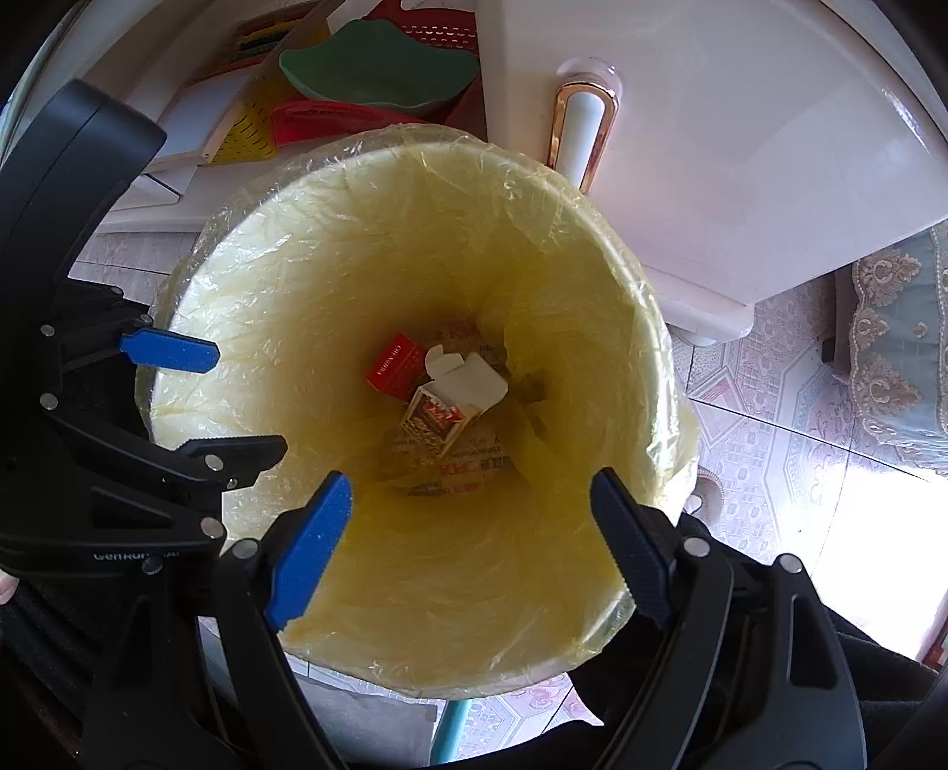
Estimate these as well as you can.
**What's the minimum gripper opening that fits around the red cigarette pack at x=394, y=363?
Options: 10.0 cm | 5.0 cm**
5.0 cm

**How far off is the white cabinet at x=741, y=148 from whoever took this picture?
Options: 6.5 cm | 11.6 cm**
11.6 cm

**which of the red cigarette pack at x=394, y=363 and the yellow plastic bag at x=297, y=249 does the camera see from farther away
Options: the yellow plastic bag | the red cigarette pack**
the red cigarette pack

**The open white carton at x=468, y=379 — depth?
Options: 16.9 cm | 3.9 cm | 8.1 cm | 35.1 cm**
35.1 cm

